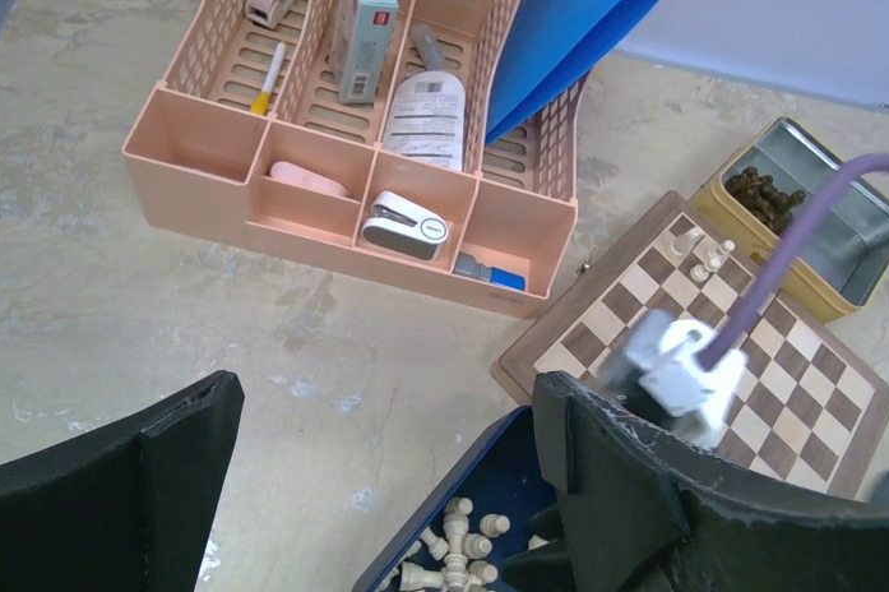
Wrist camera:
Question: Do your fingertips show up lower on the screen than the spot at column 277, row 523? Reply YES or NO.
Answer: NO.

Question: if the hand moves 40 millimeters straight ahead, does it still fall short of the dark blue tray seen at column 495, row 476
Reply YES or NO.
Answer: YES.

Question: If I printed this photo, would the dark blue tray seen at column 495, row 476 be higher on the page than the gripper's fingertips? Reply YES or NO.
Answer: NO.

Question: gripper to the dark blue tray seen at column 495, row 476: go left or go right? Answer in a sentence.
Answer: With the gripper as reference, the dark blue tray seen at column 495, row 476 sits to the right.

